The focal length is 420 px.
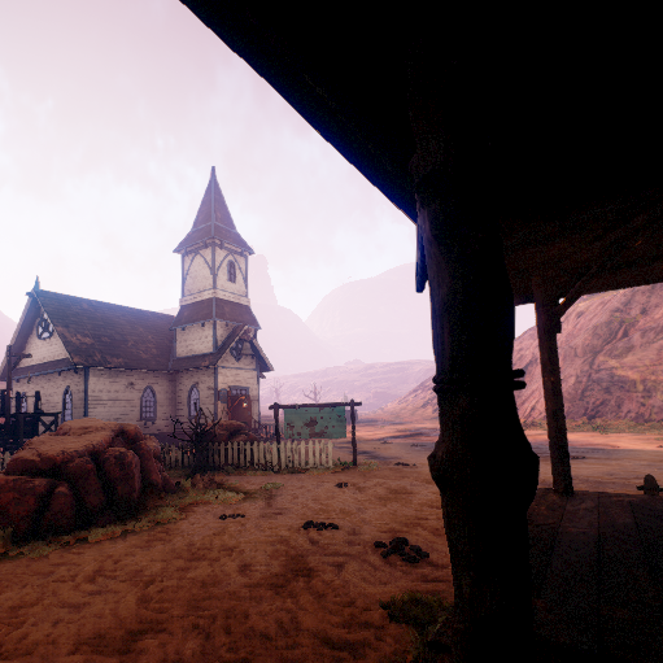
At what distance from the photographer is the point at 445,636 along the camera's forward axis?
188 centimetres

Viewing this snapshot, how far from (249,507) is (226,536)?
6.77ft

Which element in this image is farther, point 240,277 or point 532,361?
point 532,361

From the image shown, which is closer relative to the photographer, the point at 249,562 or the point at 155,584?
the point at 155,584

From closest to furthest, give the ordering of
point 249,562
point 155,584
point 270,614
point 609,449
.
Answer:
point 270,614 < point 155,584 < point 249,562 < point 609,449

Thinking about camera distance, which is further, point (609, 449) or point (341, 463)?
point (609, 449)

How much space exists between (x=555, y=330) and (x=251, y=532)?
5630mm

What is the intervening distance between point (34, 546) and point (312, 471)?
8.21 meters

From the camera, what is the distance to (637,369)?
106ft

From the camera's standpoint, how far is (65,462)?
7.29 m

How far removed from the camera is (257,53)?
6.36 ft

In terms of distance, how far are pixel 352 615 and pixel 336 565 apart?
143cm

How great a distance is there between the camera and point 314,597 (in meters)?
4.42

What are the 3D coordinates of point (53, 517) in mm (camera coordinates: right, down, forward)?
(-4848, 3240, 6618)

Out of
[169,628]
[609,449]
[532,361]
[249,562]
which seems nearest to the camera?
[169,628]

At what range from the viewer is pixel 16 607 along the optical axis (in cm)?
417

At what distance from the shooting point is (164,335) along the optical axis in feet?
98.5

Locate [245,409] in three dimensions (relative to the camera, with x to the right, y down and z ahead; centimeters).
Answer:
(-542, 493, 2522)

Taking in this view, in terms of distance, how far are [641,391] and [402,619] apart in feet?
111

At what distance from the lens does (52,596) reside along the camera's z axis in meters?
4.46

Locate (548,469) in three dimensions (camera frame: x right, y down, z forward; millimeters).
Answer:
(6438, 4185, 12730)

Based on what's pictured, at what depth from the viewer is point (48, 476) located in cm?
713

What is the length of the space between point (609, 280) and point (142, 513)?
352 inches
